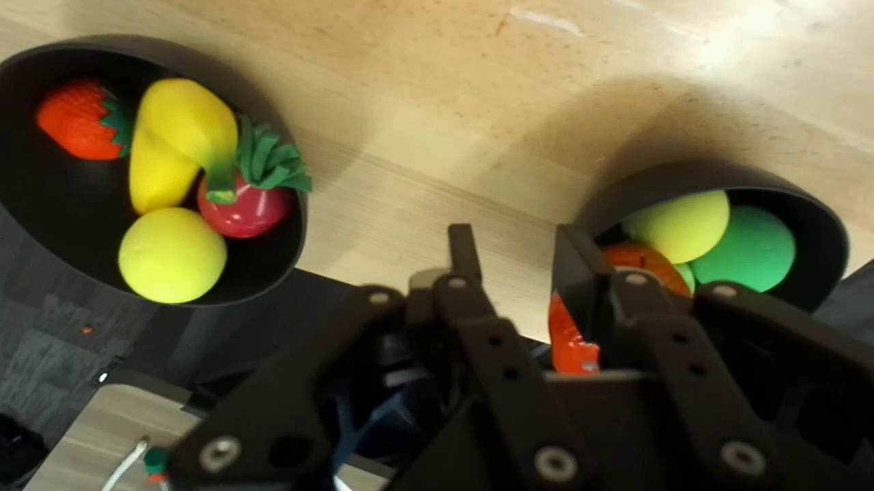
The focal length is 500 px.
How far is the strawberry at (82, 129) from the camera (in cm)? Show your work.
Actual size ~ 4.3 cm
Opposite edges: (64, 150), (113, 94)
Apparent size = sqrt((113 - 64)**2 + (150 - 94)**2) = 74 px
Depth = focal length * actual size / apparent size = 500 * 4.3 / 74 = 29.1 cm
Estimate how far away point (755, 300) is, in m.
0.12
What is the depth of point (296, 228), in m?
0.30
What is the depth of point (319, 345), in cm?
10.1
